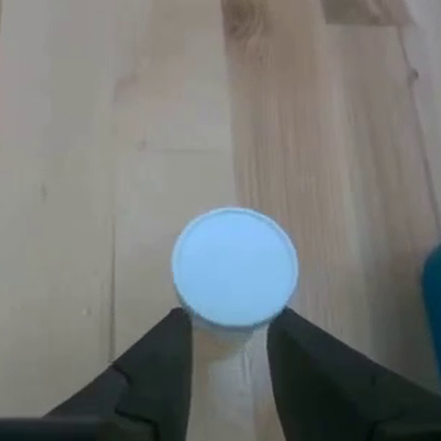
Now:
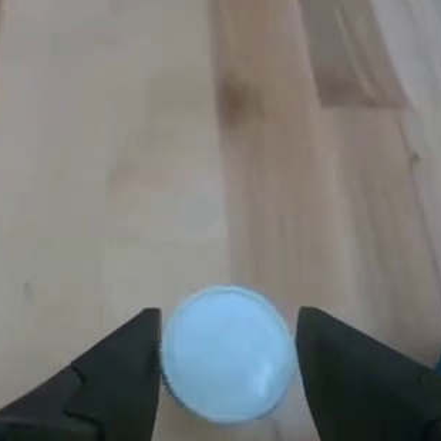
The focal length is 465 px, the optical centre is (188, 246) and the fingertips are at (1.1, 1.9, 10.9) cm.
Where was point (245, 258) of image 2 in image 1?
[248, 167]
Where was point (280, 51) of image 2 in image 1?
out of view
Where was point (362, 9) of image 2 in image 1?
out of view
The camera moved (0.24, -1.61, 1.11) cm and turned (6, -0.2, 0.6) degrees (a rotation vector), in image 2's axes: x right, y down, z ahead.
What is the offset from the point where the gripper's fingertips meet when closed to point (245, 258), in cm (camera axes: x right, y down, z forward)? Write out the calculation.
Same point in image 1: (248, 167)
Lens distortion: small
With the camera's turn undone = (248, 167) rotated by (-6, 0.2, -0.6) degrees = (248, 216)
Shift in y = 216 - 258 = -42 px
Pixels from centre = 216 - 246 = -30 px
Depth = (focal length * move down - pixels from centre * move ahead) / shift = (465 * (-1.61) - (-30) * 1.11) / (-42) = (-748.65 - (-33.3)) / (-42) = -715.35 / (-42) = 17.0 cm
Right of the camera = (x - centre x) * depth / focal length = (245 - 188) * 17.0 / 465 = 2.1 cm
Down from the camera = (y - centre y) * depth / focal length = (258 - 246) * 17.0 / 465 = 0.4 cm
From the fingertips = (right, down, depth) - fingertips = (2.1, 0.4, 17.0) - (1.1, 1.9, 10.9) = (1.0, -1.5, 6.1) cm
If I closed now, would that point be between the fingertips? no
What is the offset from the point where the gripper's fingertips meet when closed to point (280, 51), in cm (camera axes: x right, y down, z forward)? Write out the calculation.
Same point in image 1: out of view, so can't triangulate
Depth: about 20.1 cm
Right of the camera = (x - centre x) * depth / focal length = (280 - 188) * 20.1 / 465 = 4.0 cm
Down from the camera = (y - centre y) * depth / focal length = (51 - 246) * 20.1 / 465 = -8.4 cm
From the fingertips = (right, down, depth) - fingertips = (4.0, -8.4, 20.1) - (1.1, 1.9, 10.9) = (2.9, -10.3, 9.2) cm
If I closed now, would that point be between the fingertips? no
